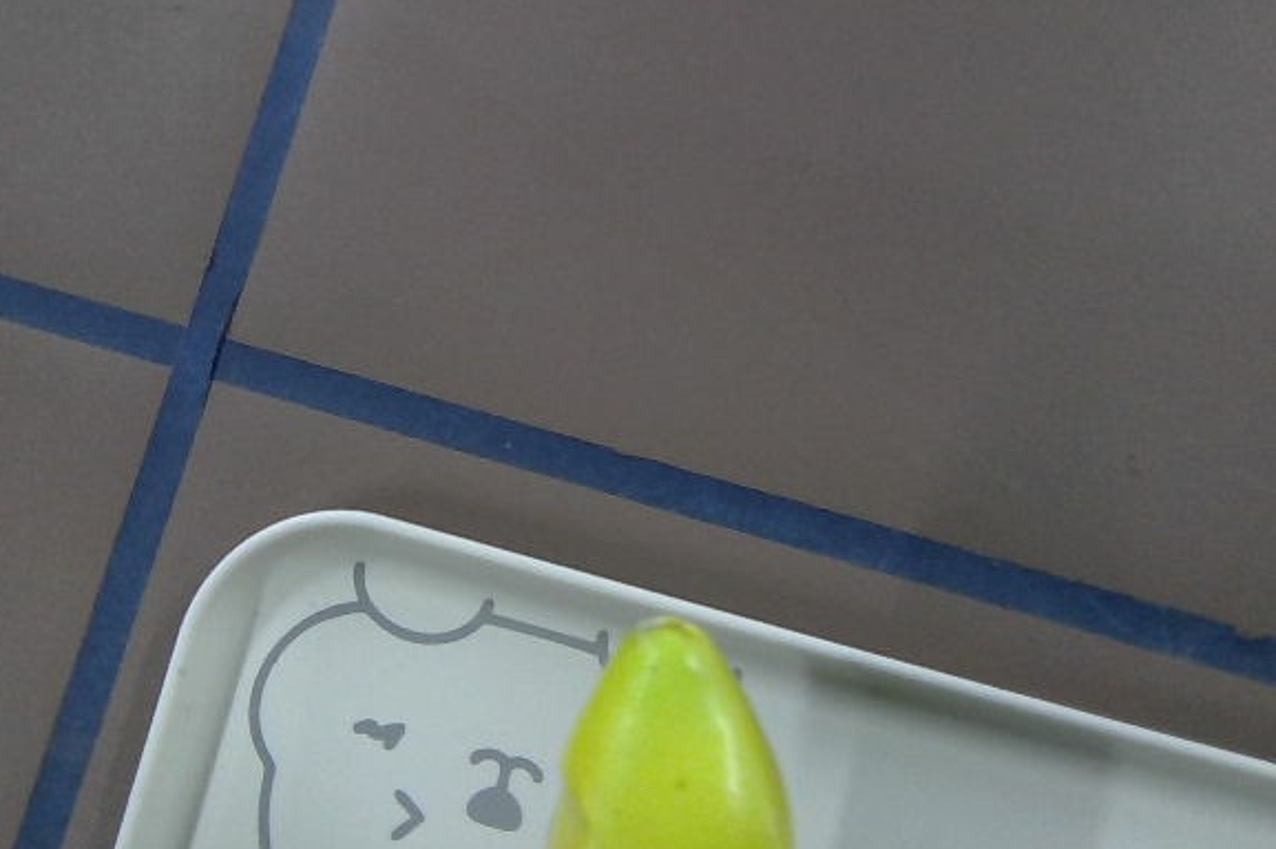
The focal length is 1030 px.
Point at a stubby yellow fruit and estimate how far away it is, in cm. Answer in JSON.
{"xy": [668, 839], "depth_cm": 13.6}
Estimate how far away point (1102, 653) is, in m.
0.216
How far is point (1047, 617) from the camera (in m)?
0.218
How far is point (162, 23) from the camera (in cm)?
24.7
